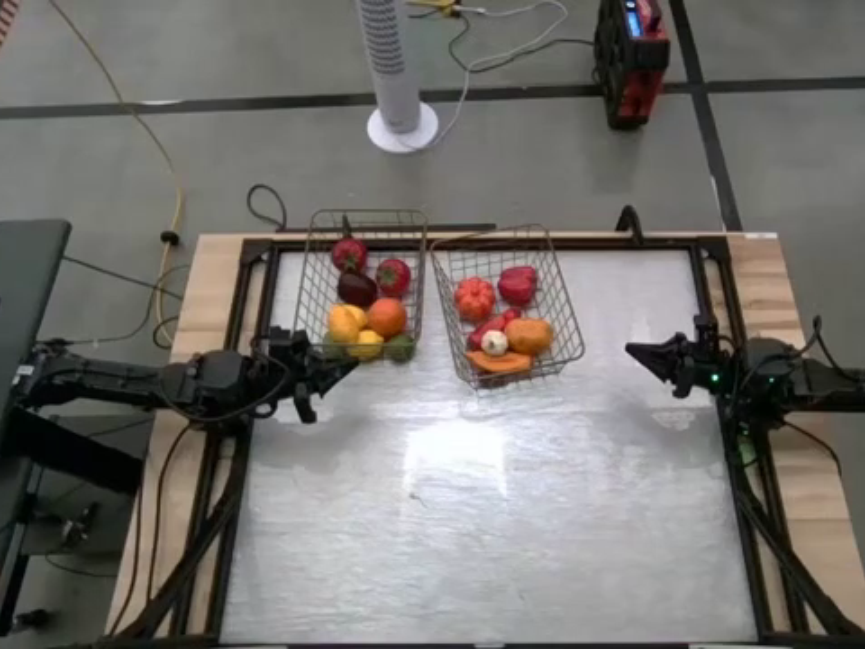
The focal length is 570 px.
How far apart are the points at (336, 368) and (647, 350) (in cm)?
48.2
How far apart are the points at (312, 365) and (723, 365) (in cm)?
61.5
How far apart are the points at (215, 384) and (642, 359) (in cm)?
62.2
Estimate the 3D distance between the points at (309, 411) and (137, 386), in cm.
26.3
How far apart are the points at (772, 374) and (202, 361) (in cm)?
77.6
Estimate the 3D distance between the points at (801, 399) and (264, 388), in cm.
78.7
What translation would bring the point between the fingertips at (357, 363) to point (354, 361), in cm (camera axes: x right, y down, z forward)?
-0.4, -0.3, -0.7
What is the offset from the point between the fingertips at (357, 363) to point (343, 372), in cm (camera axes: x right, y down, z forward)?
-2.0, 1.3, -1.2
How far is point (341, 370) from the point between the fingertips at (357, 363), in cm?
2.9
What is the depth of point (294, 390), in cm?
82.0
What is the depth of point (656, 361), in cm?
88.4
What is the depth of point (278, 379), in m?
0.853
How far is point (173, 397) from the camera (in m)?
0.842
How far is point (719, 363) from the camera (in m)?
0.853
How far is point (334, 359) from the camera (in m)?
0.904
